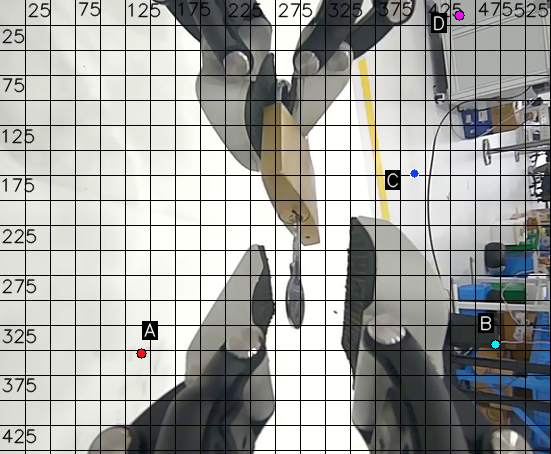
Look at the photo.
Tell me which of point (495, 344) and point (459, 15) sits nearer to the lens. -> Point (495, 344).
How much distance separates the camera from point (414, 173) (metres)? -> 2.40 m.
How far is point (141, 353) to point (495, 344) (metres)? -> 2.26 m.
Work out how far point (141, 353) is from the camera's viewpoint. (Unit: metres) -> 0.24 m.
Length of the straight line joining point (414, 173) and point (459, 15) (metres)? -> 1.31 m.
